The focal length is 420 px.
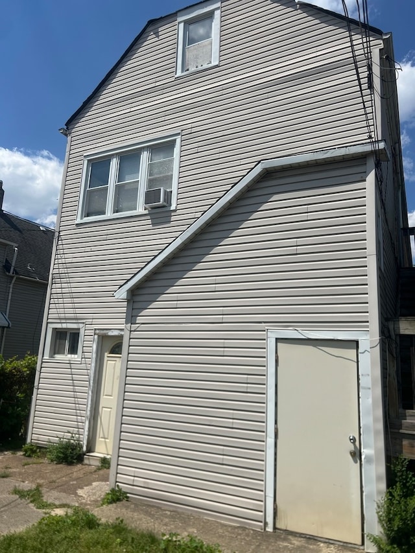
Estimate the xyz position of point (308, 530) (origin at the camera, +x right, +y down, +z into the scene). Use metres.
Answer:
(1.19, 2.99, 4.95)

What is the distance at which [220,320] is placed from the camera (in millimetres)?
6234

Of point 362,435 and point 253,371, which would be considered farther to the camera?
point 253,371

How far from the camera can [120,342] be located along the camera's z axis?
907 centimetres

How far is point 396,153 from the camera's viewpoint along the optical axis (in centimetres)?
1115

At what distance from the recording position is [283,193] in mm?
6078

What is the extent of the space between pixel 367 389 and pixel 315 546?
1.84 meters

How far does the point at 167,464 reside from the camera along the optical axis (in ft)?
19.9

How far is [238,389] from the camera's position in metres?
5.82

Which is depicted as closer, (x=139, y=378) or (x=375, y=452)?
(x=375, y=452)

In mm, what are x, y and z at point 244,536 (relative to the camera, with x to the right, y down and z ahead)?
(435, 3091, 4996)

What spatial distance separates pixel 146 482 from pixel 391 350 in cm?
398

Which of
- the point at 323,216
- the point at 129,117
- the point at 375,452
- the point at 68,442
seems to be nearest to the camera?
the point at 375,452

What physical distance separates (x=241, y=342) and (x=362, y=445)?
1995mm

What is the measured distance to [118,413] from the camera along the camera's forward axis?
661 cm

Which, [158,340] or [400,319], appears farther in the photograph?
[158,340]

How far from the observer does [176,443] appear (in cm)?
606

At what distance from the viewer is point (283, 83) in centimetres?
840

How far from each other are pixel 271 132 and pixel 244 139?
59cm

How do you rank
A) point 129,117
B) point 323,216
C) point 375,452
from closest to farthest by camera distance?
point 375,452 → point 323,216 → point 129,117

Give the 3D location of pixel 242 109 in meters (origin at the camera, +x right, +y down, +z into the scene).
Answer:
(0.72, -3.48, 8.77)

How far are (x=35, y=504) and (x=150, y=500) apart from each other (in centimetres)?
163

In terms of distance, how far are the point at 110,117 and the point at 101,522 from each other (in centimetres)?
883
